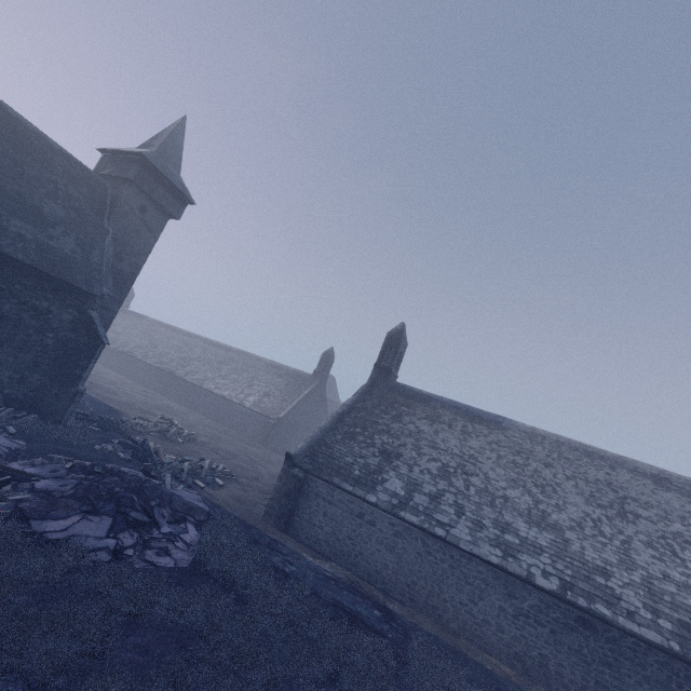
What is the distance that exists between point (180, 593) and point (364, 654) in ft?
16.3

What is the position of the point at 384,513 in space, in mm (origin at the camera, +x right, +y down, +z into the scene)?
(1683, 7171, 14758)

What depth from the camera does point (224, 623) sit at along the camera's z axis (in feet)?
27.2

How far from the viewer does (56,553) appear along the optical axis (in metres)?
8.30

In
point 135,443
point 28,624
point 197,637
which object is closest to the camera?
point 28,624

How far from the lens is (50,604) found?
6766mm

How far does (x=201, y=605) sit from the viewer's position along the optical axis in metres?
8.36

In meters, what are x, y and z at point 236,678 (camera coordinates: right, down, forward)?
(-2.10, 6.46, 6.70)

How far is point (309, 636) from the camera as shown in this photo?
30.0 feet

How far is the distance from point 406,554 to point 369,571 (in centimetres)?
172

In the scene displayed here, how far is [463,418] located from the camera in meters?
20.0

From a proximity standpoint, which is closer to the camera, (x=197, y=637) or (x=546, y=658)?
(x=197, y=637)

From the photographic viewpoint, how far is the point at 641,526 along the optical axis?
46.9 ft

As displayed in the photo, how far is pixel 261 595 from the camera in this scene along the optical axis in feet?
31.8

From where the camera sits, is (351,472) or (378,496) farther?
(351,472)

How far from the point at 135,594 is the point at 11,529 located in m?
3.59

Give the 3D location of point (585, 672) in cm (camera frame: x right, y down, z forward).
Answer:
(777, 1056, 1117)

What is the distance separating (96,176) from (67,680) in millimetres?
22848

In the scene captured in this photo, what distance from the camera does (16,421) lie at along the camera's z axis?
1577cm

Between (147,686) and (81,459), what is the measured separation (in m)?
12.0

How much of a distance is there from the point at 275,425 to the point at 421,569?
2412 cm

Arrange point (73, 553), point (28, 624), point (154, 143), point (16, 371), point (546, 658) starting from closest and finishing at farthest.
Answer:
point (28, 624)
point (73, 553)
point (546, 658)
point (16, 371)
point (154, 143)

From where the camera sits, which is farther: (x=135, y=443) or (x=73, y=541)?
(x=135, y=443)
